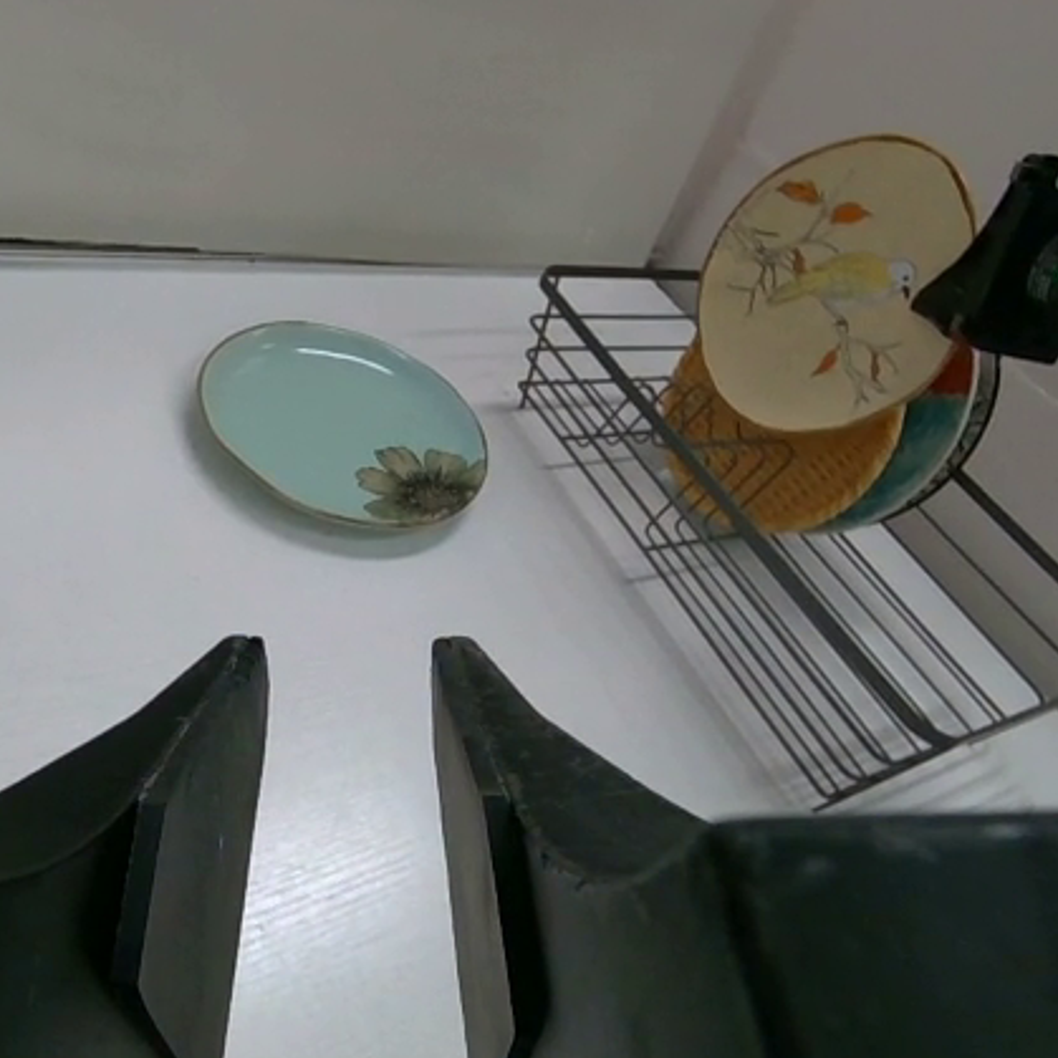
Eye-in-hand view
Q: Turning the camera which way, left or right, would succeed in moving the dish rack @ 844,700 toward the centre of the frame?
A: right
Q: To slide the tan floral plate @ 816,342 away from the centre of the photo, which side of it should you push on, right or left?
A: left
